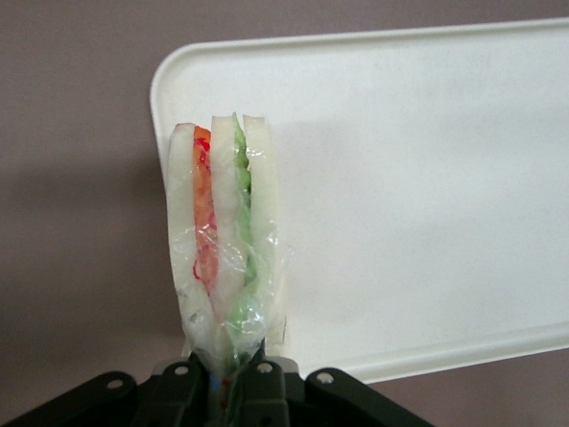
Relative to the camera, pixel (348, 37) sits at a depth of 25 cm.
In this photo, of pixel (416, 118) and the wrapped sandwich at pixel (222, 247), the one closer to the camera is the wrapped sandwich at pixel (222, 247).
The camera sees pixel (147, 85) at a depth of 24 cm.
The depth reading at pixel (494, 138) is 28 cm.
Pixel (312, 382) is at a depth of 11 cm.
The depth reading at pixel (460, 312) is 31 cm.
